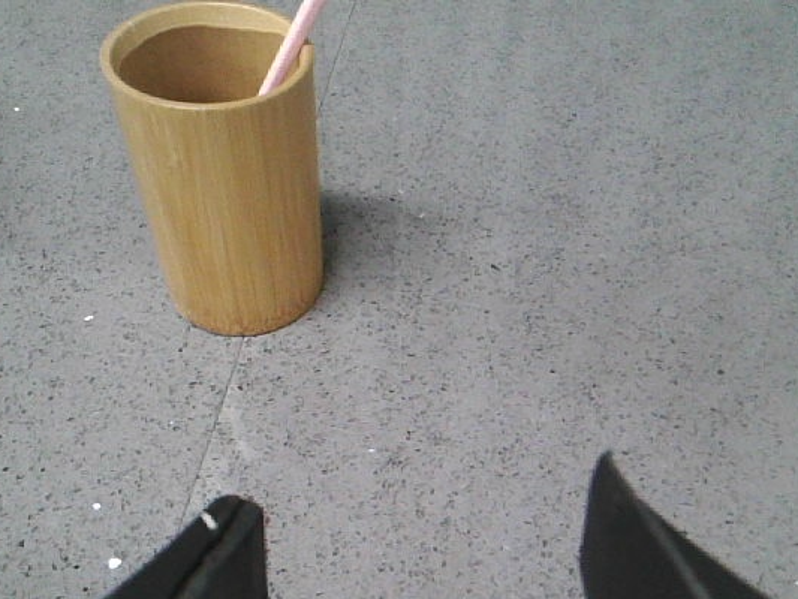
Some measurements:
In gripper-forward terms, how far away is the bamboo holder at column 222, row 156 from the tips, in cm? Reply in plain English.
Approximately 19.3 centimetres.
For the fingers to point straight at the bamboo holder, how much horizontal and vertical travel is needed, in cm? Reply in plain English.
It needs 7.5 centimetres to the left and 3.8 centimetres up.
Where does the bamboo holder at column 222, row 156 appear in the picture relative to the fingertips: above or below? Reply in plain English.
The bamboo holder at column 222, row 156 appears above the fingertips in the picture.
